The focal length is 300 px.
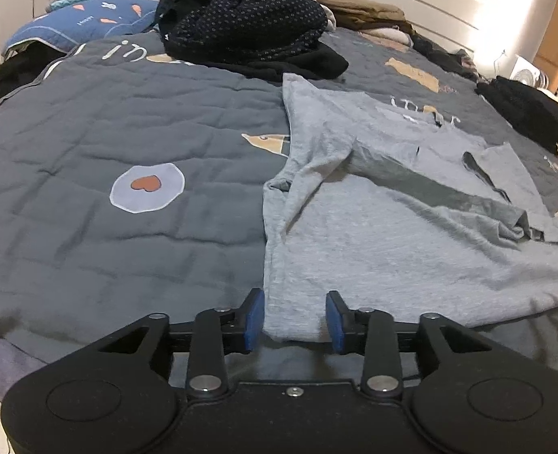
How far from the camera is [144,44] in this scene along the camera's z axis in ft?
1.629

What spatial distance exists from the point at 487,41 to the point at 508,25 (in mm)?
259

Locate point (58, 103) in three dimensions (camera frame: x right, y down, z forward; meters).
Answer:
(-0.322, -0.175, 0.323)

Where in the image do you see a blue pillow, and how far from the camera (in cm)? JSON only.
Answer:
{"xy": [85, 24], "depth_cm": 55.6}

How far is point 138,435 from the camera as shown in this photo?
0.041 meters

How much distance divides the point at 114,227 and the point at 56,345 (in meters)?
0.101

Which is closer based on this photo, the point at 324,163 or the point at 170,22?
the point at 324,163

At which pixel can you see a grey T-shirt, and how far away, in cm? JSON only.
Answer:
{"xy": [388, 231], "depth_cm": 24.9}

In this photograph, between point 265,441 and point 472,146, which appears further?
point 472,146

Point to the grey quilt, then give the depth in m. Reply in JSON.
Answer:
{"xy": [105, 118], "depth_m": 0.313}

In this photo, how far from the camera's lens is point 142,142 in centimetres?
28.9

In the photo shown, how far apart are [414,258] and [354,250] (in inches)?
2.23

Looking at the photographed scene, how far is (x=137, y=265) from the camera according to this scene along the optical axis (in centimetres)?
19.3

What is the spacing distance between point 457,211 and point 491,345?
9.69 inches

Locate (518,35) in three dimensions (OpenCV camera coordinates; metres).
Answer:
(1.704, -1.383, 1.308)

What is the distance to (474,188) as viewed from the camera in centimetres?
34.9

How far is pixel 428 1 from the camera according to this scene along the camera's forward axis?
1.265 m

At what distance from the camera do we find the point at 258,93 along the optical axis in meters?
0.416

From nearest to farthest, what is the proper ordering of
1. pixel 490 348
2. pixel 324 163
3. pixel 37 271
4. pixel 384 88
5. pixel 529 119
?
pixel 490 348, pixel 37 271, pixel 324 163, pixel 384 88, pixel 529 119

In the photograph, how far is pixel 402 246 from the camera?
0.240 metres
